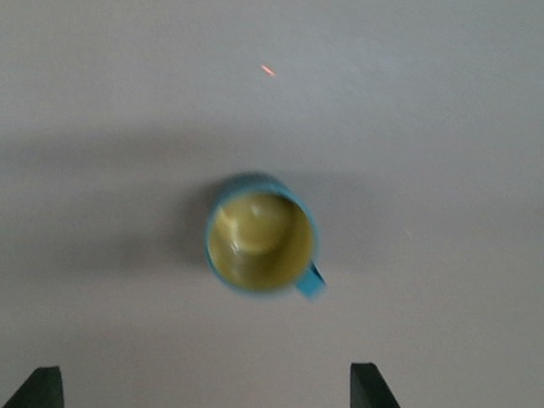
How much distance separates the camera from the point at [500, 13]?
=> 0.431 m
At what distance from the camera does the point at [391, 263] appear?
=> 0.468 m
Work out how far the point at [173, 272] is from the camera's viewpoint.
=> 0.454 m
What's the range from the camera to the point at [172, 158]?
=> 0.434 m
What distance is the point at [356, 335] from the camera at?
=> 0.479 m
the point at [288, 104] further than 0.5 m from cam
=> nope
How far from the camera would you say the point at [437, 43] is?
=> 0.432 m
